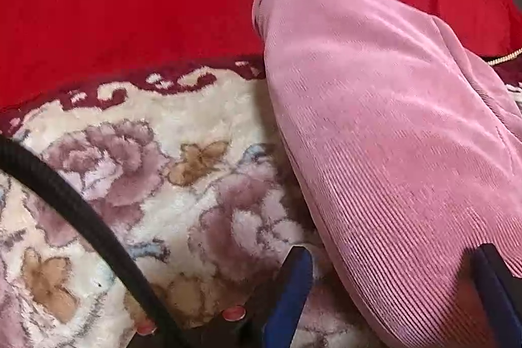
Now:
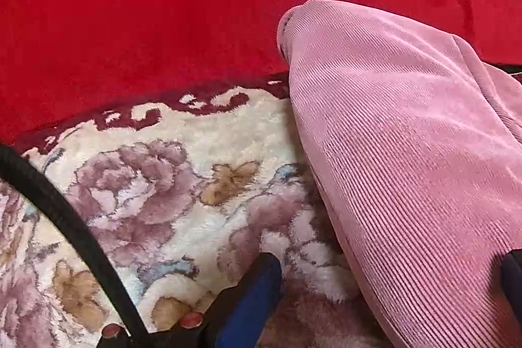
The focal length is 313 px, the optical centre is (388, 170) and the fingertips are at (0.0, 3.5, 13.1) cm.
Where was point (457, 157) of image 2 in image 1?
[435, 140]
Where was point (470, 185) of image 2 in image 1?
[448, 170]
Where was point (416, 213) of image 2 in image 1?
[393, 196]
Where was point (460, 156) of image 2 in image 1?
[438, 139]
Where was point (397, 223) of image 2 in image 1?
[374, 206]
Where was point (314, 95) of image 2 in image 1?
[291, 70]
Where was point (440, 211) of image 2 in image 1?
[417, 195]
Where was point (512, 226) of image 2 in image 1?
[487, 212]
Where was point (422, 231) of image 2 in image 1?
[399, 214]
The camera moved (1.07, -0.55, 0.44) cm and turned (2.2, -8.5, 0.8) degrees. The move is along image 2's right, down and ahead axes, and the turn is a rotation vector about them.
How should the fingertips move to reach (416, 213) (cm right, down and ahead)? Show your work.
Same point in image 1: (393, 196)
Lens distortion: small
Without the rotation = (393, 196) rotated by (-2.2, 8.5, -0.8) degrees = (440, 208)
Disparity in x = 440 - 416 = 24 px
Pixels from centre = 440 - 388 = 52 px
Depth = (focal length × move right - pixels from centre × move ahead) / disparity = (313 × 1.07 - 52 × 0.44) / 24 = (334.91 - 22.88) / 24 = 312.03 / 24 = 13.0 cm
Right of the camera = (x - centre x) × depth / focal length = (416 - 388) × 13.0 / 313 = 1.2 cm
Down from the camera = (y - centre y) × depth / focal length = (213 - 170) × 13.0 / 313 = 1.8 cm
From the fingertips = (right, down, depth) - fingertips = (1.2, 1.8, 13.0) - (0.0, 3.5, 13.1) = (1.2, -1.7, -0.1) cm
Between the fingers? maybe
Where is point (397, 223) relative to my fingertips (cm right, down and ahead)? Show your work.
Same point in image 1: (374, 206)
Lens distortion: small
Without the rotation = (374, 206) rotated by (-2.2, 8.5, -0.8) degrees = (421, 218)
Disparity in x = 421 - 397 = 24 px
Pixels from centre = 421 - 388 = 33 px
Depth = (focal length × move right - pixels from centre × move ahead) / disparity = (313 × 1.07 - 33 × 0.44) / 24 = (334.91 - 14.52) / 24 = 320.39 / 24 = 13.3 cm
Right of the camera = (x - centre x) × depth / focal length = (397 - 388) × 13.3 / 313 = 0.4 cm
Down from the camera = (y - centre y) × depth / focal length = (223 - 170) × 13.3 / 313 = 2.3 cm
From the fingertips = (right, down, depth) - fingertips = (0.4, 2.3, 13.3) - (0.0, 3.5, 13.1) = (0.4, -1.2, 0.2) cm
Between the fingers? maybe
